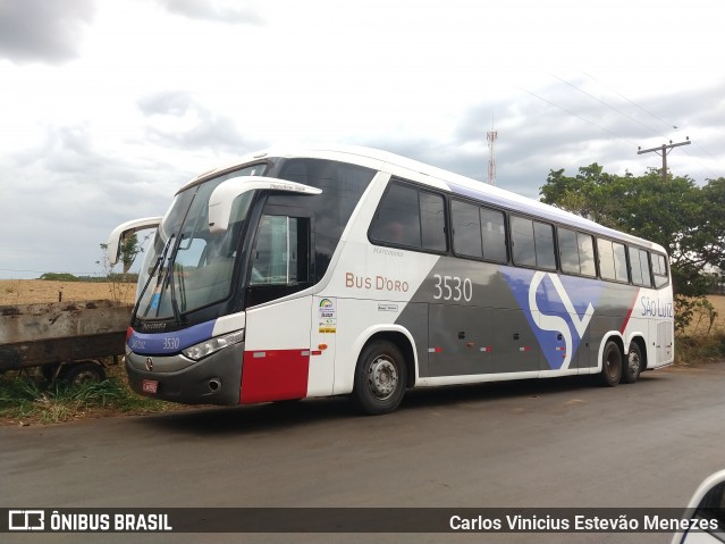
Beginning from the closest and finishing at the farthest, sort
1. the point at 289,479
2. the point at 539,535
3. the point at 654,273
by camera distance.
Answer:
the point at 539,535 → the point at 289,479 → the point at 654,273

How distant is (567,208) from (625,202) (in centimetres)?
231

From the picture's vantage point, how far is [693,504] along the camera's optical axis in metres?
2.15

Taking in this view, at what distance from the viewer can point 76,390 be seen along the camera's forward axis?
8.78 meters

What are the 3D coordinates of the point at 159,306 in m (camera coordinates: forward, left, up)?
(7.30, 2.50, -0.42)

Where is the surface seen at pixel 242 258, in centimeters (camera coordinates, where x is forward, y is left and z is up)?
(686, 139, 16)

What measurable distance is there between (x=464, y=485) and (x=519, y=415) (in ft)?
13.9

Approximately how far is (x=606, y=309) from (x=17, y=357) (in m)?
11.7

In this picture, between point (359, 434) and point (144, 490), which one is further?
point (359, 434)

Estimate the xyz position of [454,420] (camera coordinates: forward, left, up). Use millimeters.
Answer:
(8304, -1289, -2084)

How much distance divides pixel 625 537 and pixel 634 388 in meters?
10.2

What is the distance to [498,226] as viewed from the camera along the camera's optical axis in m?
10.7

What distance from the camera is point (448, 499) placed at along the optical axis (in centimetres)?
470

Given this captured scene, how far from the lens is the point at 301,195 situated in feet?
24.4

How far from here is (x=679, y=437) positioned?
295 inches

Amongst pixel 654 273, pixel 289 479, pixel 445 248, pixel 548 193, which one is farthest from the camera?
pixel 548 193

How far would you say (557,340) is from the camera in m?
11.9

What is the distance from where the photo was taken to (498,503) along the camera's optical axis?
183 inches

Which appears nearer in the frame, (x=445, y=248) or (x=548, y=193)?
(x=445, y=248)

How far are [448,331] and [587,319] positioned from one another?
5.08 m

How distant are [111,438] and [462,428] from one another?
14.0 feet

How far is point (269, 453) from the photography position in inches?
239

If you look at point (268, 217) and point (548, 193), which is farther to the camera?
point (548, 193)
